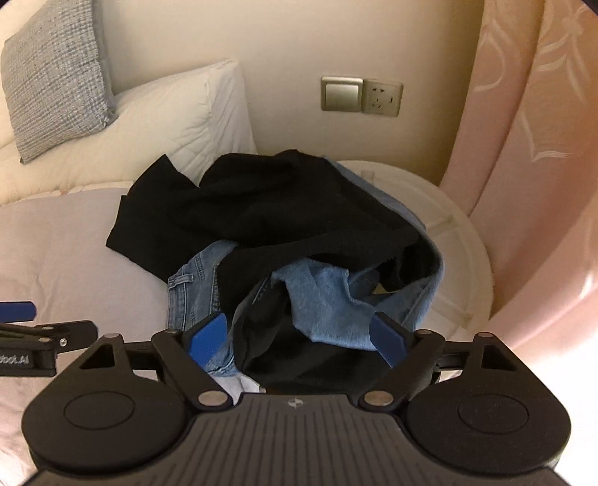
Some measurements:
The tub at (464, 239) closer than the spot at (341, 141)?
Yes.

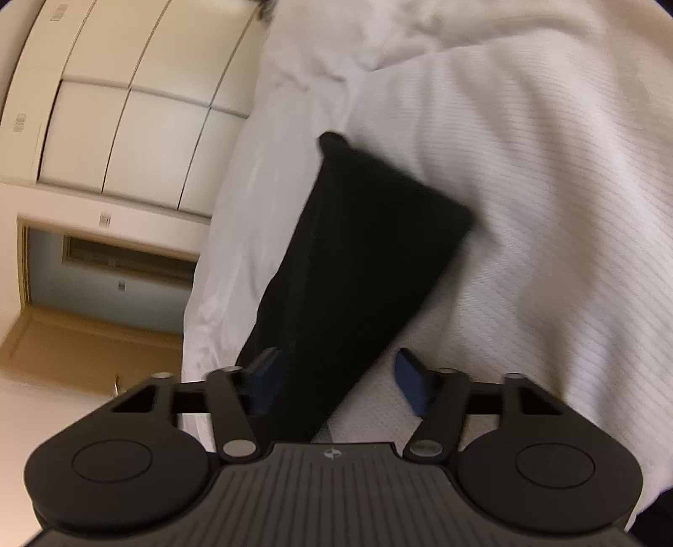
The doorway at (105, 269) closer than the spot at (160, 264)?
Yes.

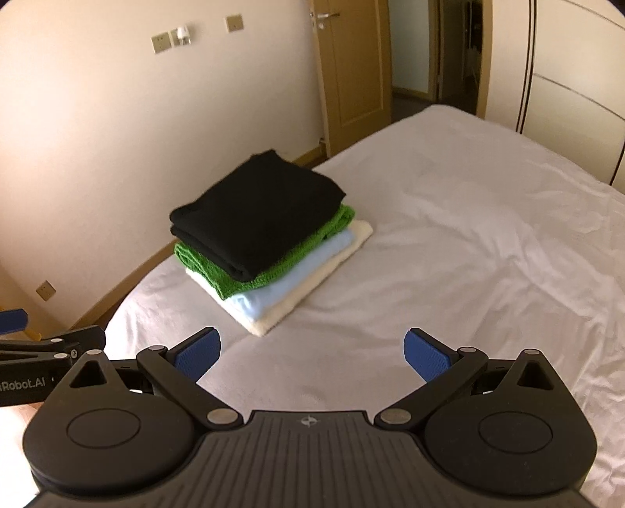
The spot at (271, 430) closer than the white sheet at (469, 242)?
Yes.

